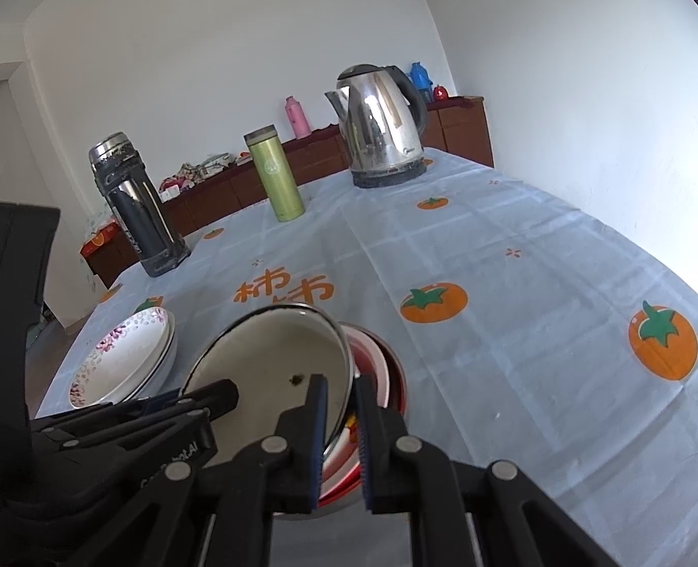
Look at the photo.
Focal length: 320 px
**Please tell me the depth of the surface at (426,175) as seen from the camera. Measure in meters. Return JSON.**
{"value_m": 0.585}

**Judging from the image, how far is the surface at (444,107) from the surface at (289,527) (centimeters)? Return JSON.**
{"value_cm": 252.1}

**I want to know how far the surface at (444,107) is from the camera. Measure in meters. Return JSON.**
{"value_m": 2.028}

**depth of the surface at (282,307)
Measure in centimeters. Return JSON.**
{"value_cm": 17.1}

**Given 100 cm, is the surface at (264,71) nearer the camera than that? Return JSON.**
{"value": false}

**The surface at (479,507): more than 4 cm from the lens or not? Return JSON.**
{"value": true}

